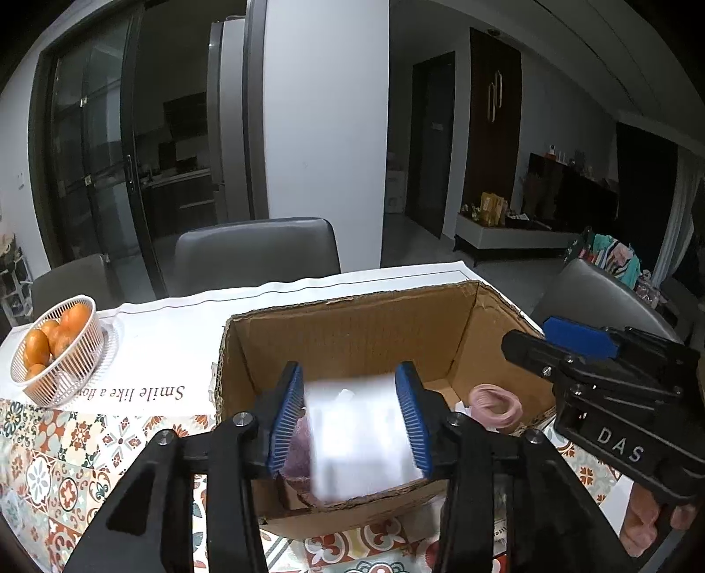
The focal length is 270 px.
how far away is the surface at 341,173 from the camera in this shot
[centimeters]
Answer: 120.6 cm
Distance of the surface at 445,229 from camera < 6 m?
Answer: yep
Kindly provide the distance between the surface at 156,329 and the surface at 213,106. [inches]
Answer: 51.5 in
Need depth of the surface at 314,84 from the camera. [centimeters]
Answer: 92.8 cm
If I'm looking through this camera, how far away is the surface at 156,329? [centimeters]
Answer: 39.9 cm
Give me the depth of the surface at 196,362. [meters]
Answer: 0.347 m
